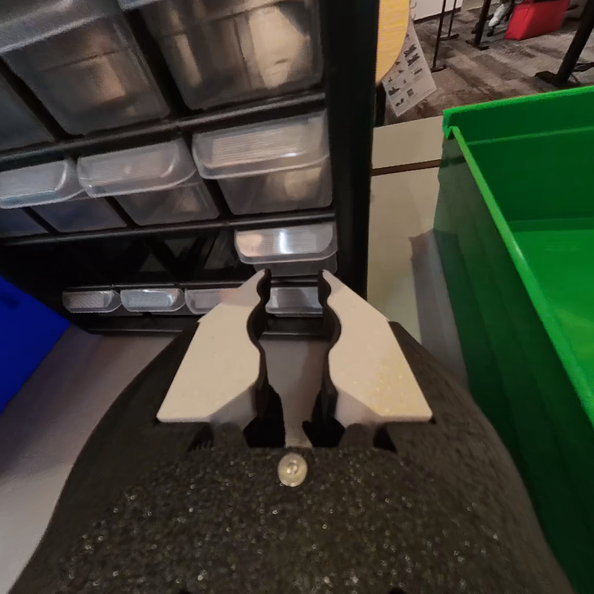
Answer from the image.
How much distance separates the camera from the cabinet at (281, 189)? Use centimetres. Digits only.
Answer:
11.4
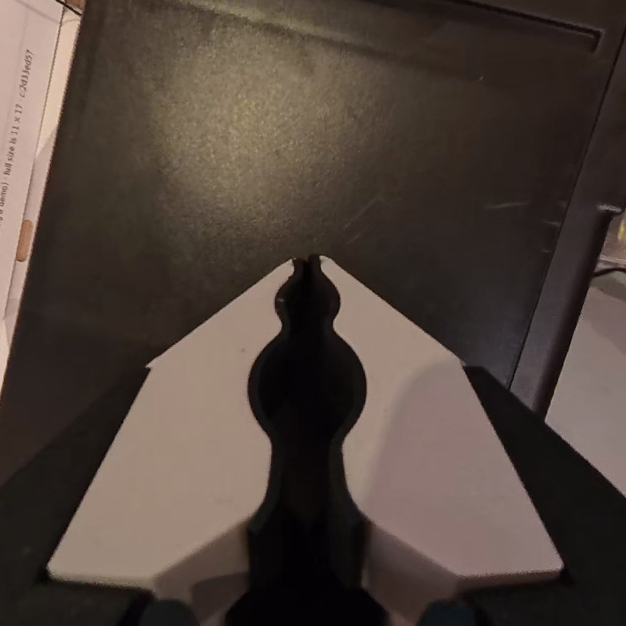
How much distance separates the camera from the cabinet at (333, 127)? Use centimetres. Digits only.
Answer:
15.0
